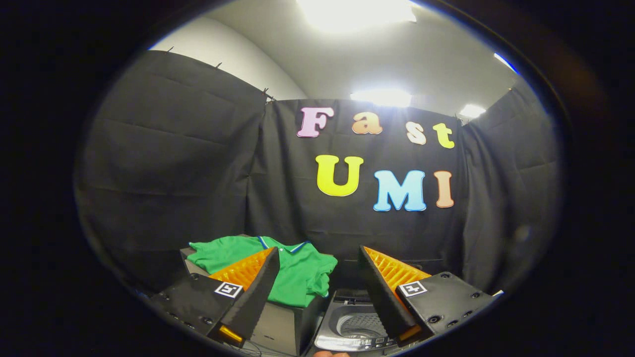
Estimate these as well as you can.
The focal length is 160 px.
pixel of the green polo shirt: <297, 272>
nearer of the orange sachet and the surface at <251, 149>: no orange sachet visible
